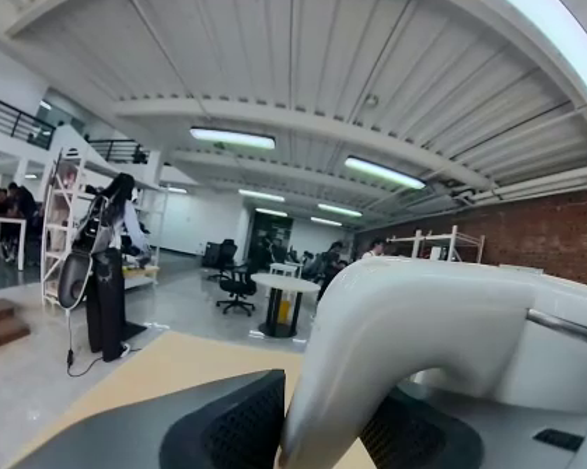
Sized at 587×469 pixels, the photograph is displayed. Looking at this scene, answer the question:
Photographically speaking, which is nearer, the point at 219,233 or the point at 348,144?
the point at 348,144

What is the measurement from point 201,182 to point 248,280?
10.374 ft

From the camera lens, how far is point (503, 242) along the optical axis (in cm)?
209.1

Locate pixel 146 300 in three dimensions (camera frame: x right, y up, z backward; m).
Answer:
(-2.349, -0.951, -2.943)

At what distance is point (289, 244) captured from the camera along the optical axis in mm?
5539

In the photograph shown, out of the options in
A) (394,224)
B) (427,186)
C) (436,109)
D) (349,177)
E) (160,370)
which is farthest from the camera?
(394,224)

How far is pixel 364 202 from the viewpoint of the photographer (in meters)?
4.957

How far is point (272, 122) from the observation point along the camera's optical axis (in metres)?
2.486

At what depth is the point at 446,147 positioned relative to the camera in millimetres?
2259

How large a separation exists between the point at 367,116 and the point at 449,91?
948mm

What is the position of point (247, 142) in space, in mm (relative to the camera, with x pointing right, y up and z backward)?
(-618, 1226, -2763)

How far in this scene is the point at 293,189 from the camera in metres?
5.174

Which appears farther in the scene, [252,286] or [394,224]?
[394,224]

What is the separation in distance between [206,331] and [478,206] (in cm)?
437.9

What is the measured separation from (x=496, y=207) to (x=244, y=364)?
12.063 feet

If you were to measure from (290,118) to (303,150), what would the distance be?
111.3 centimetres

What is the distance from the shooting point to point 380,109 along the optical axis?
6.796ft

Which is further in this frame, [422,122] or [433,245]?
[433,245]

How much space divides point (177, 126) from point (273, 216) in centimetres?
304.3

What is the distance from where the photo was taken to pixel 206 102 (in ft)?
8.049

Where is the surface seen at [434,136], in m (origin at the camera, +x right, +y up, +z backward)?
(1.638, 1.243, -2.153)

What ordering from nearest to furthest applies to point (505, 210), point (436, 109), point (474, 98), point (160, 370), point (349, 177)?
1. point (160, 370)
2. point (474, 98)
3. point (436, 109)
4. point (505, 210)
5. point (349, 177)

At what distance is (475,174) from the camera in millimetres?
2430
